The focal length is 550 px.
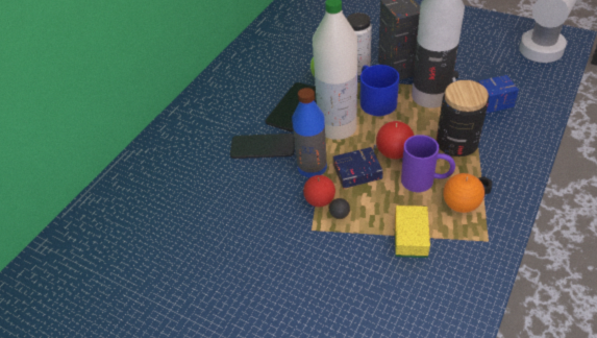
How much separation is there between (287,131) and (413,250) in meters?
0.426

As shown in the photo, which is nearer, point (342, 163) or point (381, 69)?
point (342, 163)

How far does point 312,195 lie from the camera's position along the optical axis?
41.85 inches

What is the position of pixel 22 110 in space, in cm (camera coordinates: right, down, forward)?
(-49.4, -10.5, 99.0)

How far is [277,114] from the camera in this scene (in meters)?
1.288

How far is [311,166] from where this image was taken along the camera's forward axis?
1.130m

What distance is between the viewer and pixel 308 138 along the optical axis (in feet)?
3.515

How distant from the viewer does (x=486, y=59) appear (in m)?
1.379

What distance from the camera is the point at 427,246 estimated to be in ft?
3.188

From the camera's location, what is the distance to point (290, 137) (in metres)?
1.232

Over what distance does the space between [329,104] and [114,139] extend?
48.3cm

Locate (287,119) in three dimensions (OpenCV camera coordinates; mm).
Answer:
(-26, -114, 1273)

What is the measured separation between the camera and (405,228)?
998 millimetres

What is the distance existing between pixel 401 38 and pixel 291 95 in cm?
28.8

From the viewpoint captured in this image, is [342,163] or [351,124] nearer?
[342,163]

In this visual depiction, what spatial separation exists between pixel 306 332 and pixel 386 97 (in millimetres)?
563
